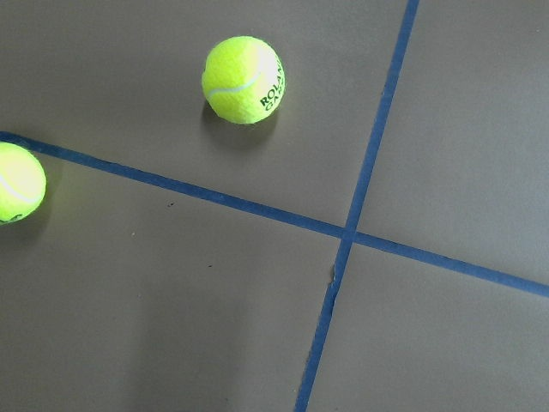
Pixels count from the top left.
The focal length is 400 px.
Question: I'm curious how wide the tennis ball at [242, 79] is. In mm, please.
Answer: roughly 66 mm

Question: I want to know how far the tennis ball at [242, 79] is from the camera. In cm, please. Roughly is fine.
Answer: roughly 30 cm

